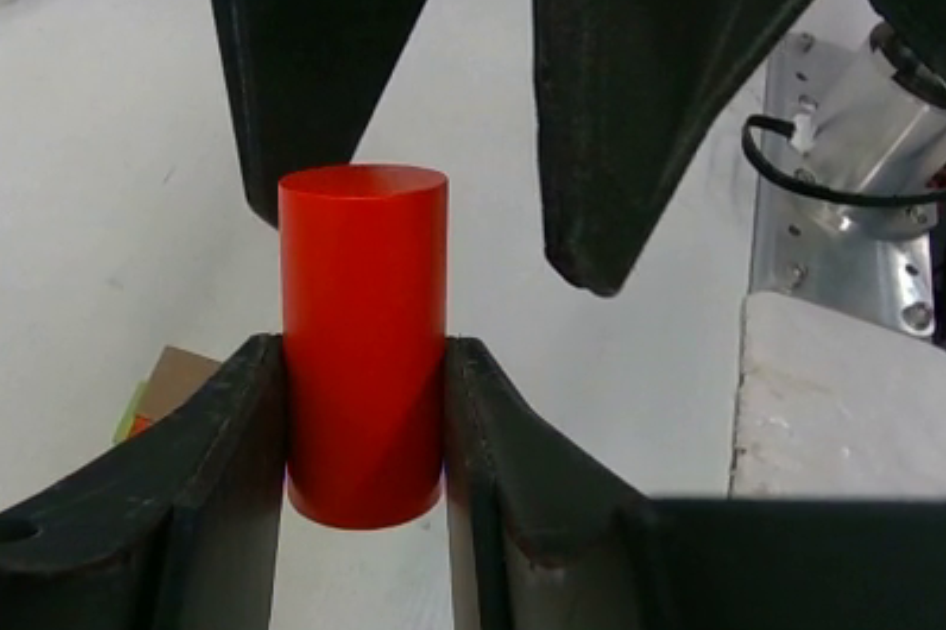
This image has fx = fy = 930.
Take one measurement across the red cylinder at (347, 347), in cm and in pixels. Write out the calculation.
Real size ≈ 2.3 cm
Endpoints: (286, 347), (443, 347)
Size in the image = 443 − 286 = 157 px
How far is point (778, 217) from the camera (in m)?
0.466
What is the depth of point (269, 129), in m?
0.153
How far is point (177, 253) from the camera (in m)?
0.412
